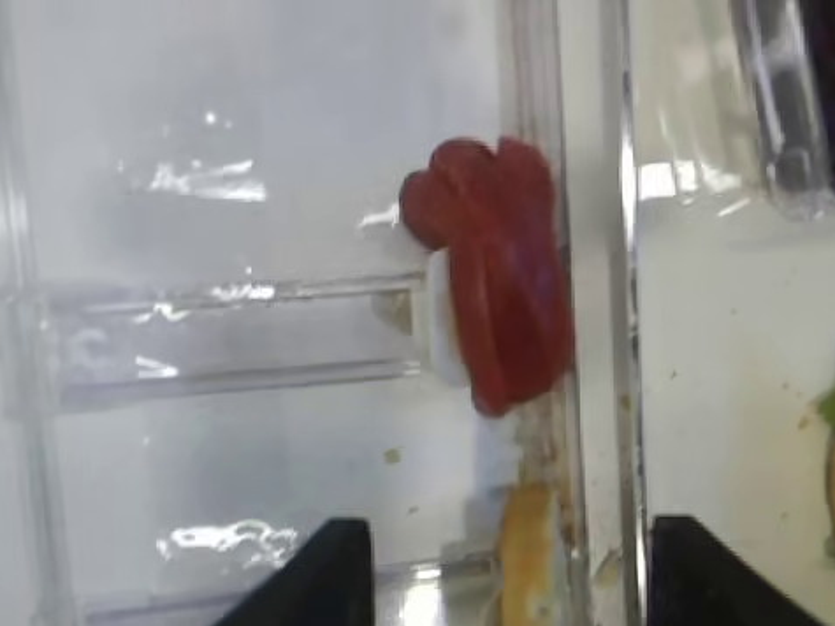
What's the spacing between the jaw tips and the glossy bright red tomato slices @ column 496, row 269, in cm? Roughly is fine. 13 cm, roughly.
